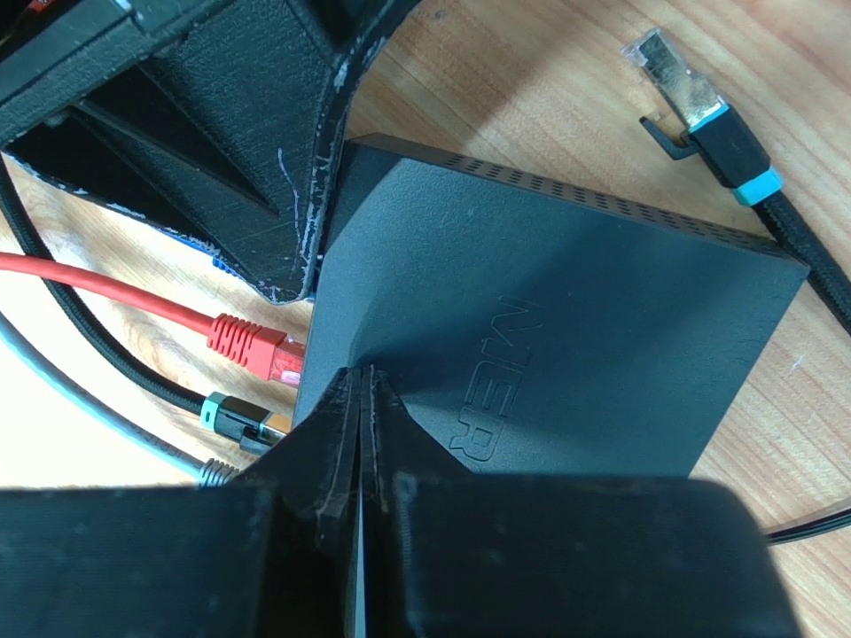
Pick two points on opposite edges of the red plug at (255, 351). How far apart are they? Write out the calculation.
Actual size ≈ 1.3 cm
Opposite edges: (250, 370), (263, 326)
Size in the image = √((263 - 250)² + (370 - 326)²) = 46 px
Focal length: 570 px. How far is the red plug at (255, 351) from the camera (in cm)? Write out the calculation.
Distance = focal length × actual size / size in the image = 570 × 1.3 / 46 = 16.1 cm
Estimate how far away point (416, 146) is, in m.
0.14
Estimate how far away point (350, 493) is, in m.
0.08
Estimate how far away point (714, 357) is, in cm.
12.4
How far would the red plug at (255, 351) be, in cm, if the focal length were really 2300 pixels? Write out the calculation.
Distance = focal length × actual size / size in the image = 2300 × 1.3 / 46 = 65.0 cm
